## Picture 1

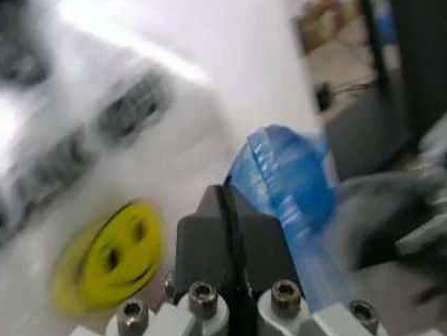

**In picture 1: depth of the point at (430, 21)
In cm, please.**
69.9 centimeters

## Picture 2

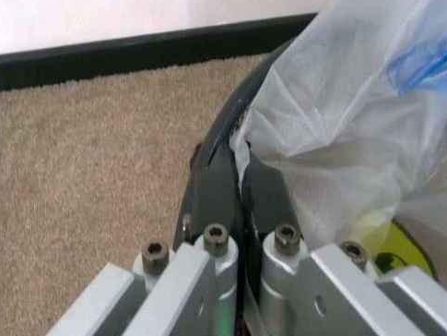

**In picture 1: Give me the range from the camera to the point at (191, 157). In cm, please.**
37.9 centimeters

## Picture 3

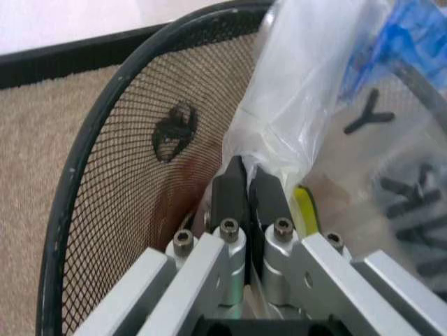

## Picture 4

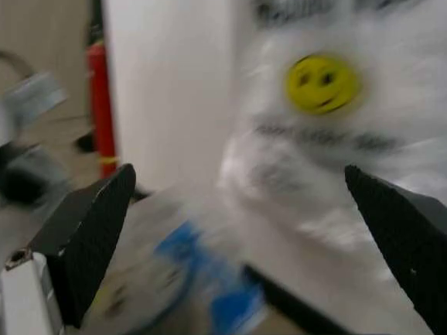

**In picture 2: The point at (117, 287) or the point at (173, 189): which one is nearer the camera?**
the point at (117, 287)

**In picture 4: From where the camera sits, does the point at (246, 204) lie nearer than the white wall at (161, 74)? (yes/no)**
yes

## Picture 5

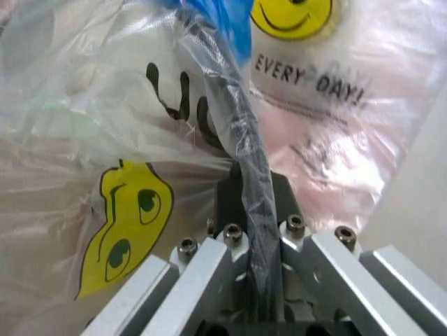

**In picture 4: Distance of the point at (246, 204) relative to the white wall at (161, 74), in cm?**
39.0 centimeters

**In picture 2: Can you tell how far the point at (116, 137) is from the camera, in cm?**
41.9 centimeters

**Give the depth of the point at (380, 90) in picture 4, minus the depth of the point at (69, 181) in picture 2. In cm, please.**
-9.5 centimeters

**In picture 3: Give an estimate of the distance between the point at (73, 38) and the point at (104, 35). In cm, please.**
4.7 centimeters

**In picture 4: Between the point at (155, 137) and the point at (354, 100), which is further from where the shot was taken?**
the point at (155, 137)

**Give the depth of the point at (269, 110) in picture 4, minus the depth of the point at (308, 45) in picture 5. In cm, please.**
16.4 centimeters

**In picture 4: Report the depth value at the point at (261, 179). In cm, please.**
42.4 centimeters

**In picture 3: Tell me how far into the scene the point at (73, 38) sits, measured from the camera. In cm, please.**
35.8 centimeters

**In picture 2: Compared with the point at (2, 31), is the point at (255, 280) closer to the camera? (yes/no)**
yes

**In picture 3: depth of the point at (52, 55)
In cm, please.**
36.7 centimeters

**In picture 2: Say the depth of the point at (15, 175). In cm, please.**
38.5 centimeters

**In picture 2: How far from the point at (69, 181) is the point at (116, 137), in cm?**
7.6 centimeters

